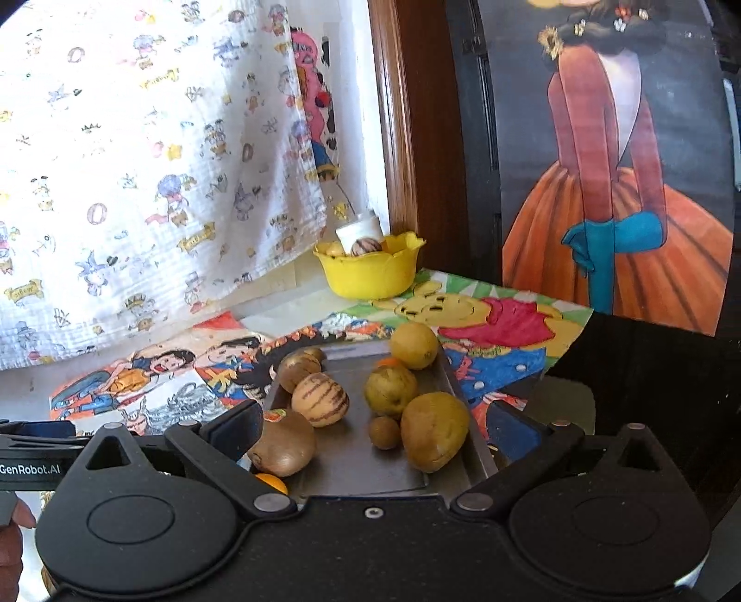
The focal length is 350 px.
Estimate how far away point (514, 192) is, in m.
0.748
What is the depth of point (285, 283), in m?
0.681
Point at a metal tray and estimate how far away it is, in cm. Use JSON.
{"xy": [346, 465], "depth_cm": 27.1}
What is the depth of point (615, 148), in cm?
54.3
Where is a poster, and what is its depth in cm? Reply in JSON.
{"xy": [613, 128], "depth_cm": 52.5}
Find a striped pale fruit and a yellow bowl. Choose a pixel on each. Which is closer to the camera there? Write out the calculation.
Striped pale fruit: pixel (320, 400), depth ~ 30.5 cm
Yellow bowl: pixel (382, 274), depth ~ 59.0 cm
Comparison: 30.5 < 59.0
Closer to the camera: striped pale fruit
